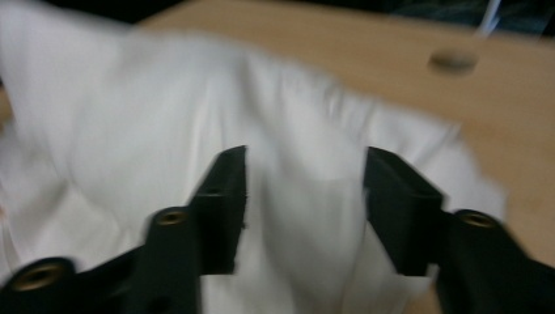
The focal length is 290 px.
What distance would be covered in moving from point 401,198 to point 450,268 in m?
0.020

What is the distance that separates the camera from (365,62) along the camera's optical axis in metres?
0.360

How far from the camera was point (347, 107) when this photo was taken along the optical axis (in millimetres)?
287

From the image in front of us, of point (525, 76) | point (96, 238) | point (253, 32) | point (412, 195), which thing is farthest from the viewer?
point (253, 32)

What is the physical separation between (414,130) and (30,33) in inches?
12.85

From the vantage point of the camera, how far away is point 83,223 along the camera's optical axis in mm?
226

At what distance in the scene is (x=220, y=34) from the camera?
48.6cm

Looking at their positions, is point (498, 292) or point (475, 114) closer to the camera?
point (498, 292)

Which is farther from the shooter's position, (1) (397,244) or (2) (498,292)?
(1) (397,244)

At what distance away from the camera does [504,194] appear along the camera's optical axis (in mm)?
209

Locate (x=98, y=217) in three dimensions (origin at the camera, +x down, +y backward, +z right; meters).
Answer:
(0.049, -0.228, -0.143)

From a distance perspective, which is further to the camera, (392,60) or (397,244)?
(392,60)

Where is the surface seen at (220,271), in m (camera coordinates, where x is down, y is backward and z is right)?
(0.032, -0.080, -0.016)

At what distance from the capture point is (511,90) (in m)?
0.285

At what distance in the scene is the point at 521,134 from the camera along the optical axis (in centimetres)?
24.4

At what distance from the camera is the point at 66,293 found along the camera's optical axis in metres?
0.052

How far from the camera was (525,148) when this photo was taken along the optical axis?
0.766ft

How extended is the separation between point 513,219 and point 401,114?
124 mm

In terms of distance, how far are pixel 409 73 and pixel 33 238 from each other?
39.5cm

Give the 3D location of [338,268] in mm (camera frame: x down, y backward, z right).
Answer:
(66, -168, 36)

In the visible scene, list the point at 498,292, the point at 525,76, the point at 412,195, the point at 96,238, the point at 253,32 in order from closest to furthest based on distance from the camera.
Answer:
the point at 498,292
the point at 412,195
the point at 96,238
the point at 525,76
the point at 253,32

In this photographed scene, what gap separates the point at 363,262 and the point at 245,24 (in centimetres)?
46.4

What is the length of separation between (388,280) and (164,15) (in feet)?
2.200
